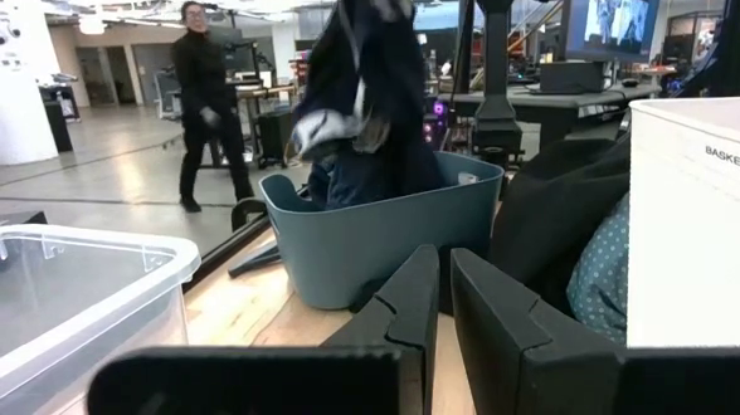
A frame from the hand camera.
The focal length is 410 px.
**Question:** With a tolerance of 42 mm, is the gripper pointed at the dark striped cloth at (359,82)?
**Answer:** No.

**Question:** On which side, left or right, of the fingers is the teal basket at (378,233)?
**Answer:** Left.

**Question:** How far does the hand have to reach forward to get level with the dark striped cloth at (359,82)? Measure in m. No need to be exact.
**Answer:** 0.30 m.

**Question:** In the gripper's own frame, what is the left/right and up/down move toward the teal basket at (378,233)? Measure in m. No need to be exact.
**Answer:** Left: 0.04 m; down: 0.10 m.

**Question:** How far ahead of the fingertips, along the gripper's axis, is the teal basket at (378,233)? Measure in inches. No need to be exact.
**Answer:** 9 in.

